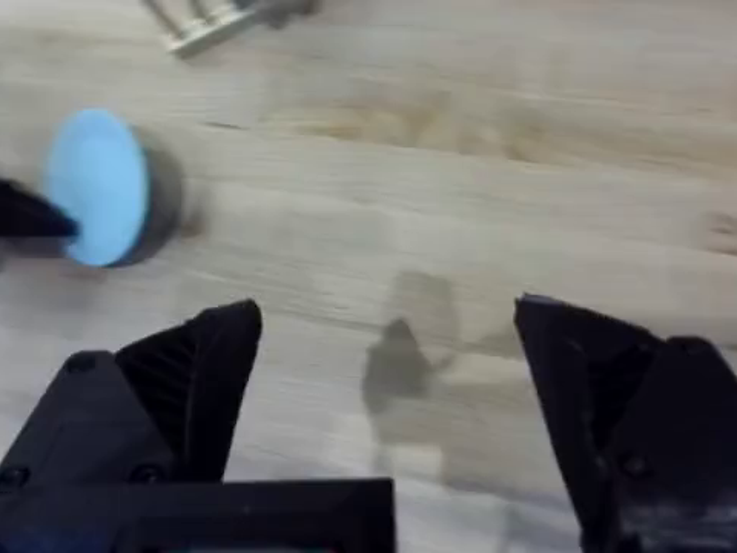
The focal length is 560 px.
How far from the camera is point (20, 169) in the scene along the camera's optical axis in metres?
0.458

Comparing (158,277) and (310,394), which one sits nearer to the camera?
(310,394)

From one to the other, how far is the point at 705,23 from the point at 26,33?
529 mm

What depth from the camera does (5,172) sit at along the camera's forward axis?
46.0 centimetres

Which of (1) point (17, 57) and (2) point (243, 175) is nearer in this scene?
(2) point (243, 175)

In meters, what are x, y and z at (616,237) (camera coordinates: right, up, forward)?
(0.166, 0.026, 0.370)

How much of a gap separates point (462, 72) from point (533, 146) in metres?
0.076

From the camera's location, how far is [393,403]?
15.04 inches

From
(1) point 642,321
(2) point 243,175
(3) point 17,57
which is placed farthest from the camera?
(3) point 17,57

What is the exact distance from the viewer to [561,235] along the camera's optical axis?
37.7 centimetres

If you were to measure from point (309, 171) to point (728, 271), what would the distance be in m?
0.291

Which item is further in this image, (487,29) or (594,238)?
(487,29)

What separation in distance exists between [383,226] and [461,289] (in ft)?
0.234

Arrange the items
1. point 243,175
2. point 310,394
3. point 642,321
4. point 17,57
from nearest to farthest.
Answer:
point 642,321, point 310,394, point 243,175, point 17,57

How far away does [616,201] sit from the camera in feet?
1.225

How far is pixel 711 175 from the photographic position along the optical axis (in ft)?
1.197

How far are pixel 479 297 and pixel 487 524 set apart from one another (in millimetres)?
147

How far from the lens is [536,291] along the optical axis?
375 mm

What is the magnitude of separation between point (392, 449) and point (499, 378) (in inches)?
3.39

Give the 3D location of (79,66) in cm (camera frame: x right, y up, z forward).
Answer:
(-23.5, 17.1, 46.1)

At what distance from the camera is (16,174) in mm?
458

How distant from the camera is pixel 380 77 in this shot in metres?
0.415

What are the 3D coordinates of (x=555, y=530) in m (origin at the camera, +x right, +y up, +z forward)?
(0.118, -0.161, 0.353)
